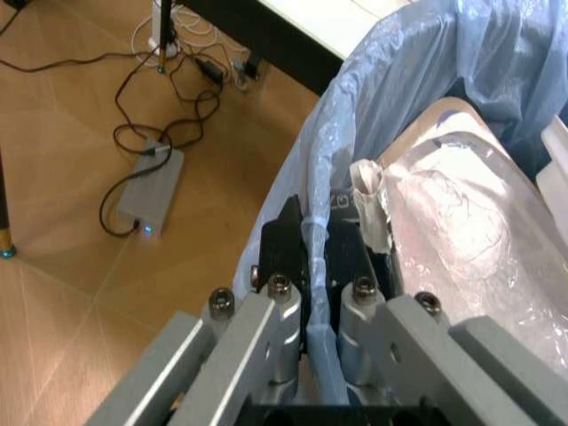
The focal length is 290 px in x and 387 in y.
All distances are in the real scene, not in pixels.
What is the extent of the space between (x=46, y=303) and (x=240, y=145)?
76.9cm

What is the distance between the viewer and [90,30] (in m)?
1.188

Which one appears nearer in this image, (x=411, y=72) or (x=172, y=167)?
(x=411, y=72)

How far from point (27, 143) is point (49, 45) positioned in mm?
369

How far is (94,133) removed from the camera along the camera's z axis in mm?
1000

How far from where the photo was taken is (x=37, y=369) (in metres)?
0.685

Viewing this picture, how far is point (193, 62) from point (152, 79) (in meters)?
0.222

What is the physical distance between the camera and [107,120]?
1043mm

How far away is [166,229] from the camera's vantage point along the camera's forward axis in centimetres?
95.5

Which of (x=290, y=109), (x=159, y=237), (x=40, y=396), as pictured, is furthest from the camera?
(x=290, y=109)

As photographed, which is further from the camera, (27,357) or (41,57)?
(41,57)

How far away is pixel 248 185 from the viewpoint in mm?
1167

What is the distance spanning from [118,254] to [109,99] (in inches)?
19.55

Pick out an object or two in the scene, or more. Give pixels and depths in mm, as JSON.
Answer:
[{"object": "grey power adapter", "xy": [148, 192], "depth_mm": 943}]

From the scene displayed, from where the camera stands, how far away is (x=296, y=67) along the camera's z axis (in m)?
0.284

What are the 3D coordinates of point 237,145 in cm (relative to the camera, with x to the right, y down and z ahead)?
(-19.0, -21.9, 122.9)

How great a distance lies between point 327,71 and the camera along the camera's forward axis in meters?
0.267

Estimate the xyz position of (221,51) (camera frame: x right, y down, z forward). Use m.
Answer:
(-0.307, -0.621, 1.455)
